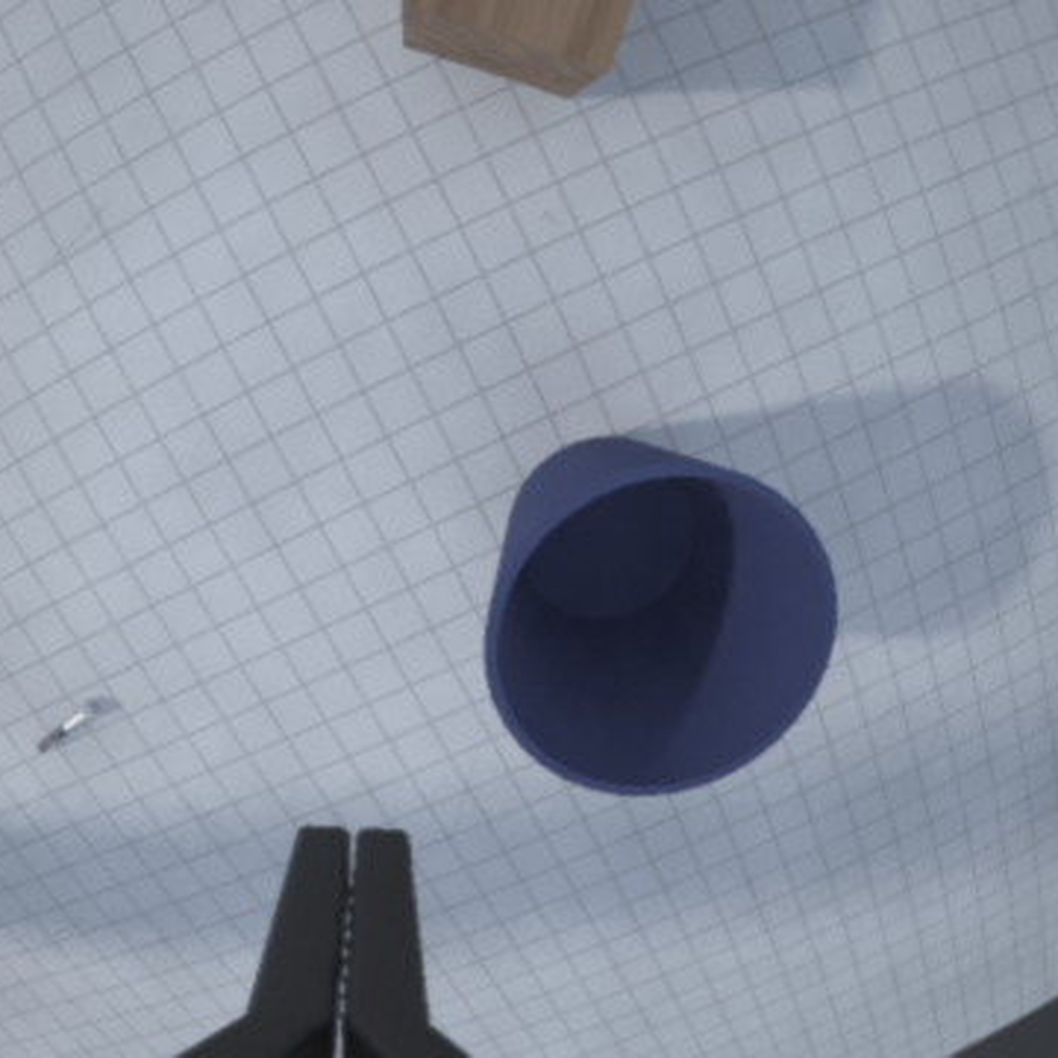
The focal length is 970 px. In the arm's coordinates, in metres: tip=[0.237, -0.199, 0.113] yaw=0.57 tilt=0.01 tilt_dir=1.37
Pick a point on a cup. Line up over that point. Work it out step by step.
Cup: pixel (653, 618)
Going straight down, the gripper lands at: (387, 449)
Error right in the picture ≈ 0.082 m
Error up in the picture ≈ -0.047 m
Picture right, in the arm's axes = (cos(yaw), sin(yaw)) = (cos(0.57), sin(0.57)) = (0.842, 0.540)
Picture up, in the arm's axes = (-sin(yaw), cos(yaw)) = (-0.540, 0.842)
Move = error right × picture right + error up × picture up = 0.082 × (0.842, 0.540) + (-0.047) × (-0.540, 0.842) = (0.094, 0.005) m
Goal = tip + move = (0.237, -0.199) + (0.094, 0.005) = (0.331, -0.194) m
Length of the move = √(0.094² + 0.005²) = 0.094 m
Already lined up (within 0.02 m)? 0.094 ≥ 0.02, so no
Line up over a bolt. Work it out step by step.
Bolt: pixel (72, 724)
Going straight down, the gripper lands at: (387, 449)
Error right in the picture ≈ -0.104 m
Error up in the picture ≈ -0.095 m
Picture right, in the arm's axes = (cos(yaw), sin(yaw)) = (cos(0.57), sin(0.57)) = (0.842, 0.540)
Picture up, in the arm's axes = (-sin(yaw), cos(yaw)) = (-0.540, 0.842)
Move = error right × picture right + error up × picture up = -0.104 × (0.842, 0.540) + (-0.095) × (-0.540, 0.842) = (-0.036, -0.136) m
Goal = tip + move = (0.237, -0.199) + (-0.036, -0.136) = (0.201, -0.335) m
Length of the move = √((-0.036)² + (-0.136)²) = 0.141 m
Already lined up (within 0.02 m)? 0.141 ≥ 0.02, so no
